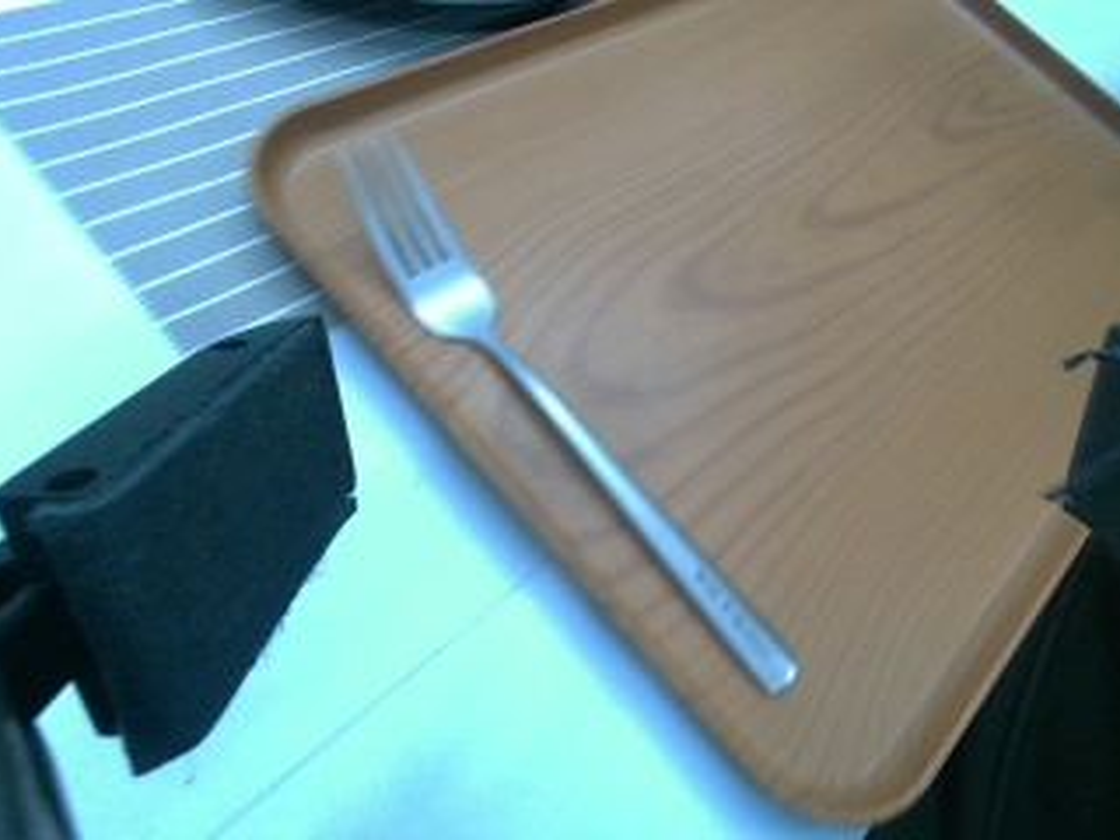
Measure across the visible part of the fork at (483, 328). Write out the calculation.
Actual size ≈ 19.5 cm
Edge pixels: (346, 149), (728, 650)
Size in pixels = √((728 − 346)² + (650 − 149)²) = 630 px
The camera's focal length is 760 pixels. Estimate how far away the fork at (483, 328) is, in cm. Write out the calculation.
Distance from the camera = focal length × actual size ÷ size in pixels = 760 × 19.5 ÷ 630 = 23.5 cm
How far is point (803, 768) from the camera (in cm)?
19.4
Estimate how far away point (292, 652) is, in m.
0.176
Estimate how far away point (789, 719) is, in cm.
19.9
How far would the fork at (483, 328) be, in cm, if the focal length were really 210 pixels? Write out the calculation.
Distance from the camera = focal length × actual size ÷ size in pixels = 210 × 19.5 ÷ 630 = 6.5 cm
